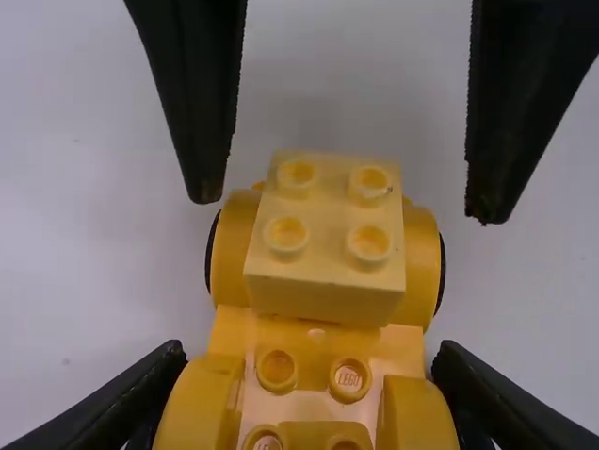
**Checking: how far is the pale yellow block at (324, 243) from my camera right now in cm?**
About 7.7 cm from the camera.

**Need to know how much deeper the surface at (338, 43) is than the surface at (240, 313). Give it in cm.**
Around 10.1 cm deeper.

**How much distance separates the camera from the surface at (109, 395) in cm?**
Approximately 6.5 cm.

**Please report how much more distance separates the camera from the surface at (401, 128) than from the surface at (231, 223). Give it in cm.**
The surface at (401, 128) sits 6.5 cm further back.

